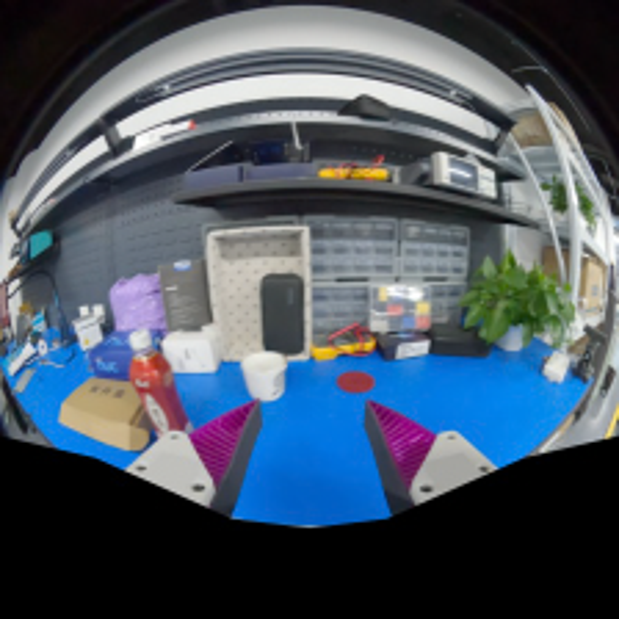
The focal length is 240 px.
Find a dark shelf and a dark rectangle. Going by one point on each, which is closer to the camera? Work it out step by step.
Dark shelf: at (346, 189), depth ≈ 50.7 cm
Dark rectangle: at (283, 310), depth ≈ 61.1 cm
Compare the depths: 50.7 < 61.1
Closer to the camera: dark shelf
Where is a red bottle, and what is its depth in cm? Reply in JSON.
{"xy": [150, 382], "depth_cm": 25.8}
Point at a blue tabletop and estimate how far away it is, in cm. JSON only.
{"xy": [332, 443], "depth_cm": 36.3}
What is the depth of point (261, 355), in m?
0.519
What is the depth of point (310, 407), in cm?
46.2
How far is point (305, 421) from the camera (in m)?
0.421
